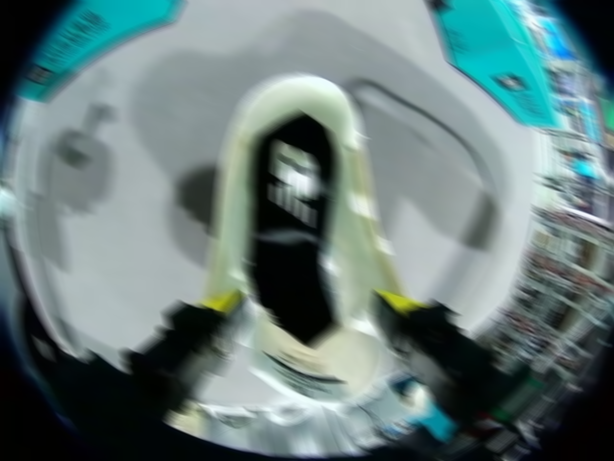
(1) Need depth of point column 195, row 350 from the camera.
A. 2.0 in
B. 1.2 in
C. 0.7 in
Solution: A.
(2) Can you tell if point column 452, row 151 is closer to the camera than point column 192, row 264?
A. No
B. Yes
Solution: A.
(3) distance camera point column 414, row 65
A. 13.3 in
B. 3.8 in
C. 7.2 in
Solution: C.
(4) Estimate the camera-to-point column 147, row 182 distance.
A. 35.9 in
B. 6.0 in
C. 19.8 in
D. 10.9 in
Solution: B.
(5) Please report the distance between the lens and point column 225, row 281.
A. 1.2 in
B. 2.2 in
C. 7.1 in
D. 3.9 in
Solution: D.
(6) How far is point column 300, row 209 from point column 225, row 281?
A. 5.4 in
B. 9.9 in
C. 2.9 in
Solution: C.
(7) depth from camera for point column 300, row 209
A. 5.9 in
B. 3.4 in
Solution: A.
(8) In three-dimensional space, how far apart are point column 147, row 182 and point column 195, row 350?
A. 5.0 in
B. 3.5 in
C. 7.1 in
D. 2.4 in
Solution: C.
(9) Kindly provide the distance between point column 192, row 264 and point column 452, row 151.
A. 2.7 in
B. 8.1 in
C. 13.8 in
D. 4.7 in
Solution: C.
